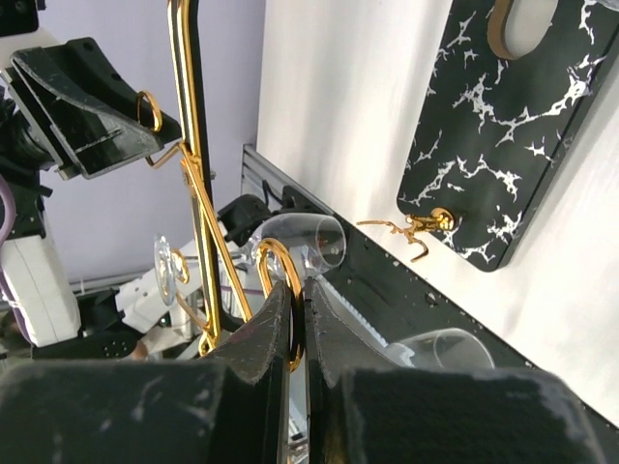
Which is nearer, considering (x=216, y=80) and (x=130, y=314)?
(x=130, y=314)

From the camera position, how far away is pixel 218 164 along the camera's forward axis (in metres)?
0.842

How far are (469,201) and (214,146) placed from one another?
60.4 centimetres

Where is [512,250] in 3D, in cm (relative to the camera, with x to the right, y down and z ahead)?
(18.0, 1.4, 33.5)

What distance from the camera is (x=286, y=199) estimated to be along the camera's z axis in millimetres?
696

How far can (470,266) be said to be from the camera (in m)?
0.389

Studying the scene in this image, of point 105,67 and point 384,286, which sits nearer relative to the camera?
point 105,67

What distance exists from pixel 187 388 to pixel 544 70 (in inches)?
13.49

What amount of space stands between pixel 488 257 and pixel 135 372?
1.197 ft

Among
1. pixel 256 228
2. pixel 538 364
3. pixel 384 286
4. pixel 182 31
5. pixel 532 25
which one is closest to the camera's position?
pixel 182 31

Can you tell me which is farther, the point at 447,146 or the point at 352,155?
the point at 352,155

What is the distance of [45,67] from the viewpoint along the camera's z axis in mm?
274

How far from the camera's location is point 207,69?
0.736 metres

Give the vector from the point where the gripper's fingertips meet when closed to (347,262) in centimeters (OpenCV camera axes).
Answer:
(6.1, 2.1, 42.2)

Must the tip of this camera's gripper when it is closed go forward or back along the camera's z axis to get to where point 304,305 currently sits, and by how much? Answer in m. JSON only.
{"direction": "back", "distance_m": 0.036}

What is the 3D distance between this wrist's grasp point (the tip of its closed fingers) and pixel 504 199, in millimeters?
254

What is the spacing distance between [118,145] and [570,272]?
1.225 feet

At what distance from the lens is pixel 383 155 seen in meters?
0.474

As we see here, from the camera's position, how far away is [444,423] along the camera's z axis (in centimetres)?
3.1

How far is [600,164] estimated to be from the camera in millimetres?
277

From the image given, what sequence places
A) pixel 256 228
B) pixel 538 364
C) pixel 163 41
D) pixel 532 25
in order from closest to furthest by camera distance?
pixel 532 25 → pixel 538 364 → pixel 256 228 → pixel 163 41

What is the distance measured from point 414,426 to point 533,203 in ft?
1.086

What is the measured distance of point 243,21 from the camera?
28.50 inches

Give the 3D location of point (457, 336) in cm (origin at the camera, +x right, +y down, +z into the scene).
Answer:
(16.3, 11.1, 41.3)

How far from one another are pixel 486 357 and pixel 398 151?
0.245m

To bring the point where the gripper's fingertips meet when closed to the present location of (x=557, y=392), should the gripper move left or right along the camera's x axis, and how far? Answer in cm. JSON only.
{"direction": "right", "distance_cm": 2.6}

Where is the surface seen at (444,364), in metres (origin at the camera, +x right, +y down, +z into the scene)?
(0.155, 0.148, 0.432)
